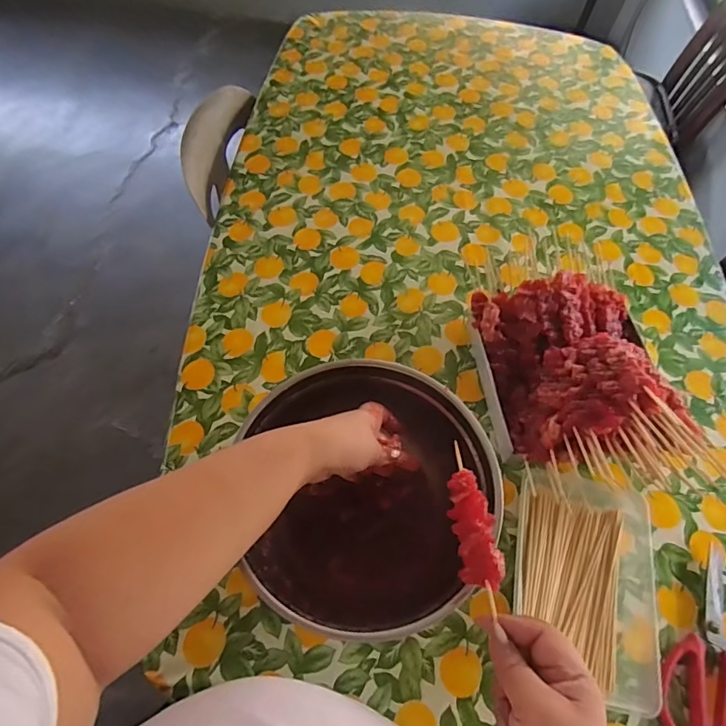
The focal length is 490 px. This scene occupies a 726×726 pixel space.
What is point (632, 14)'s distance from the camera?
202.1 cm

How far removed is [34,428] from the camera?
144.0cm

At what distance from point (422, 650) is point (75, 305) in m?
1.47

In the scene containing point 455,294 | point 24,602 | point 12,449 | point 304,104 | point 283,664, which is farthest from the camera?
point 12,449

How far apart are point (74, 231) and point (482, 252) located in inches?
63.19

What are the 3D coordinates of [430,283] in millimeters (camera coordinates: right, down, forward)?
(109, -128, 786)

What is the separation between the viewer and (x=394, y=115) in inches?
38.69

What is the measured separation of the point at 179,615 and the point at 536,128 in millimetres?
1038

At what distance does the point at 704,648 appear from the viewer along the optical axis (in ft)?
1.79

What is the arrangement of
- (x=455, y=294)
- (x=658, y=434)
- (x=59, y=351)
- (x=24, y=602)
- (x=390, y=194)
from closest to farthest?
1. (x=24, y=602)
2. (x=658, y=434)
3. (x=455, y=294)
4. (x=390, y=194)
5. (x=59, y=351)

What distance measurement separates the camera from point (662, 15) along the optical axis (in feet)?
5.86

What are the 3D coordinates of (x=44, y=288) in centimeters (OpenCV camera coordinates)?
(-112.2, -26.1, 169.8)

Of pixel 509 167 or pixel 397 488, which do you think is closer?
pixel 397 488

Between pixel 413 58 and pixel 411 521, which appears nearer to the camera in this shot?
pixel 411 521

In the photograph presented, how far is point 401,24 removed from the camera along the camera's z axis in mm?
1146

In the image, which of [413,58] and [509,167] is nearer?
[509,167]

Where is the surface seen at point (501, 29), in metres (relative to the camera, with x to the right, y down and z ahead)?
(0.333, -0.805, 1.169)

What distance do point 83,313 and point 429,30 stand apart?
128.8 cm

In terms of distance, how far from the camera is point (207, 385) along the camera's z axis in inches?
26.92

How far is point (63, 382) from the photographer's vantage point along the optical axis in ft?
4.85

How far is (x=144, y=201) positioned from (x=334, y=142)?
1.05 m

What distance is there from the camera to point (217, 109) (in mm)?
938

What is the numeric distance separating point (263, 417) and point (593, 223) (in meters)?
0.70
